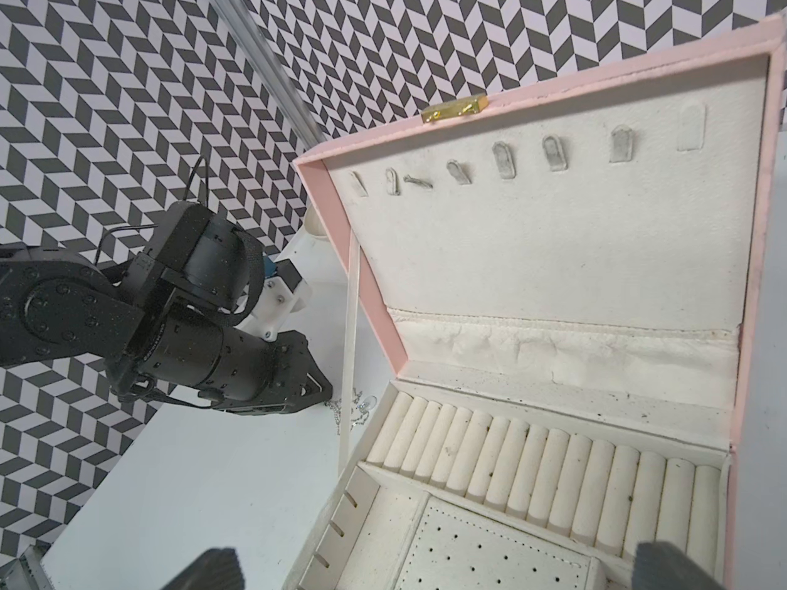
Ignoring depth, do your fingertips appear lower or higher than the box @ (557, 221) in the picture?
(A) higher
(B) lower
(B)
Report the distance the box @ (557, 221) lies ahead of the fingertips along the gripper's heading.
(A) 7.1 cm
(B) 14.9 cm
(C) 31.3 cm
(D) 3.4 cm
(B)
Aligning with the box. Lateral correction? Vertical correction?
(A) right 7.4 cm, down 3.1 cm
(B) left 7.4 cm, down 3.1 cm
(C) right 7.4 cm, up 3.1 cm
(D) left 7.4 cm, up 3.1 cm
(C)
